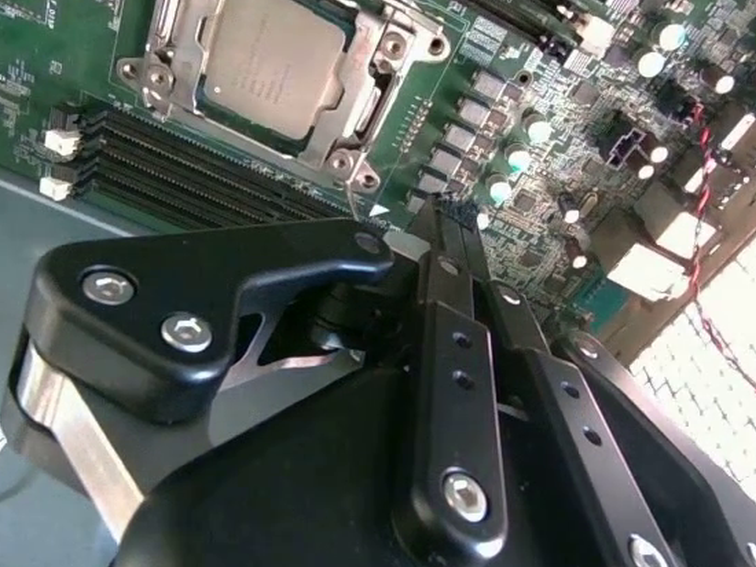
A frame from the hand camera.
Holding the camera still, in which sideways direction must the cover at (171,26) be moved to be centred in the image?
right

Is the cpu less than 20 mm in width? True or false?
False

